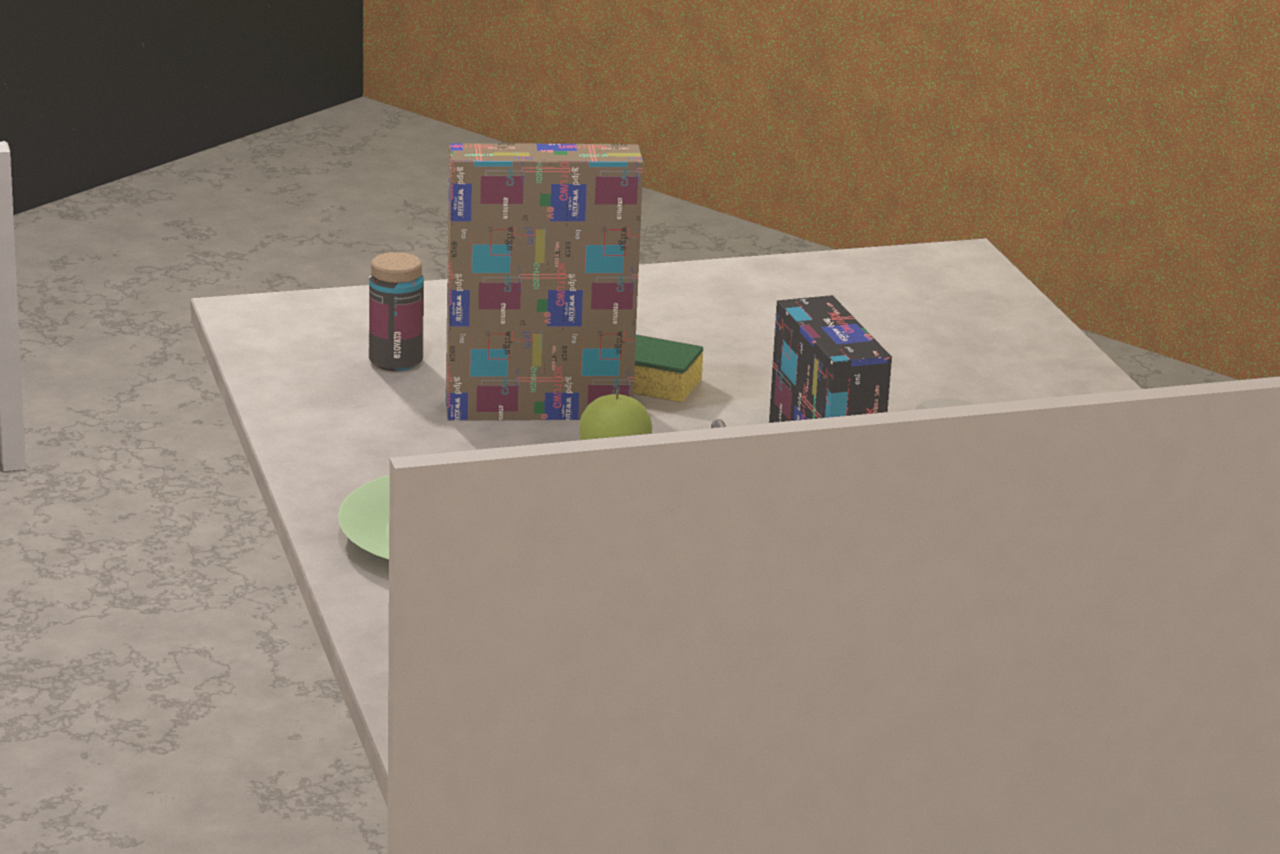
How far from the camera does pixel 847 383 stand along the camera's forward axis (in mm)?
2985

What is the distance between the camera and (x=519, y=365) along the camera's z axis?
10.793 ft

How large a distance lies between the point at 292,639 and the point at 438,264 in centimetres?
143.6

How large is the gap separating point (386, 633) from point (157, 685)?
1.47 m

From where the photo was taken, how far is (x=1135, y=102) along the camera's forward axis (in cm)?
533.0

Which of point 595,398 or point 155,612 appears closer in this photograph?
point 595,398

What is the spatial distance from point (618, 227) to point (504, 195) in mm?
126

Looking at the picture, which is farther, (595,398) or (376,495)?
(595,398)

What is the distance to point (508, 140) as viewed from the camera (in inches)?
248.21

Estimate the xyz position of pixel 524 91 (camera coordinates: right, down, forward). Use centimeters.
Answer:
(-23.5, -68.1, 623.3)

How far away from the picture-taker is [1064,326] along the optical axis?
3.61 metres

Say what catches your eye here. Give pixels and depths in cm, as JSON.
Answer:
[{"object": "box", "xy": [541, 278], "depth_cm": 324.9}]

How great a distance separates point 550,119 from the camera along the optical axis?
6212 mm

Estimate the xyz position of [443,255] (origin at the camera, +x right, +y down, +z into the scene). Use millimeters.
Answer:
(-368, -321, 5747)

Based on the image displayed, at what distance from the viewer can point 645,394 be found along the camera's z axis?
133.29 inches

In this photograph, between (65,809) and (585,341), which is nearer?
(585,341)

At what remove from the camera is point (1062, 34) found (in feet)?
17.65

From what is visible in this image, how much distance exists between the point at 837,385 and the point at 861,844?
0.48 metres
